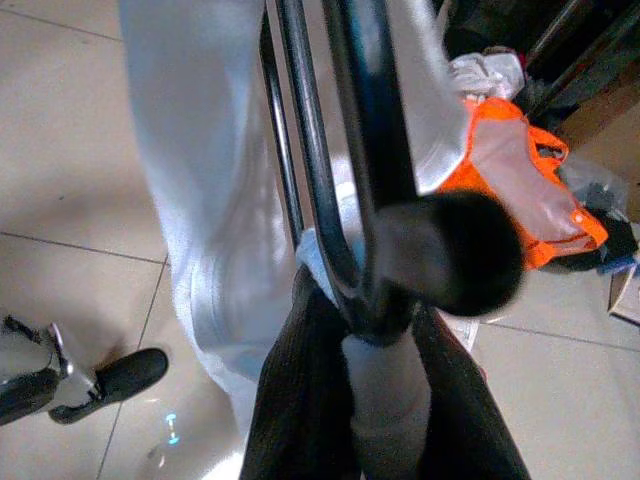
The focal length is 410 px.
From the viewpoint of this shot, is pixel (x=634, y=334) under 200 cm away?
yes
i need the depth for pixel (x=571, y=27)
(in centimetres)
It's about 89.1 cm away.
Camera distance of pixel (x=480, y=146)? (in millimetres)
756 mm or so.
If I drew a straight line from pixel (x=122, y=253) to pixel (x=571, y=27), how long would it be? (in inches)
Close to 42.5 in.
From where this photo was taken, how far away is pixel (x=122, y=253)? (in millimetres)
Roughly 796 mm.
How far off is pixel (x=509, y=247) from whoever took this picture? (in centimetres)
Estimated at 4.9 cm.
